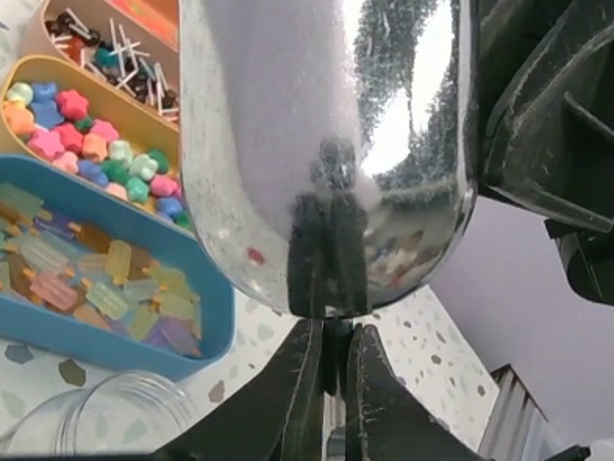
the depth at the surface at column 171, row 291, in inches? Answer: 18.1 inches
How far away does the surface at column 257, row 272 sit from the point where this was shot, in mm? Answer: 108 millimeters
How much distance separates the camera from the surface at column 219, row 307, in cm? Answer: 45.9 centimeters
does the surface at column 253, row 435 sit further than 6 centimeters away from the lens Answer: yes
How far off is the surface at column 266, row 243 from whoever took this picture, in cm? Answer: 10.3 centimeters
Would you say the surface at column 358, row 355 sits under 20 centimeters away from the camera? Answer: yes
